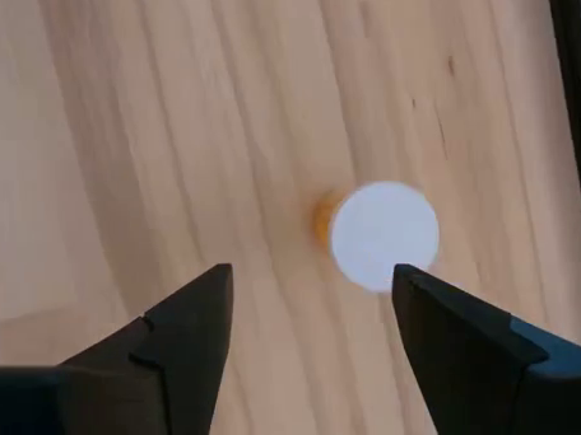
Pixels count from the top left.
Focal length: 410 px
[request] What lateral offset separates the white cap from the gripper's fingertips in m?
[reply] That's 0.033 m to the right.
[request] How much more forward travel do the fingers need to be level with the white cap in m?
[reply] Roughly 0.060 m.
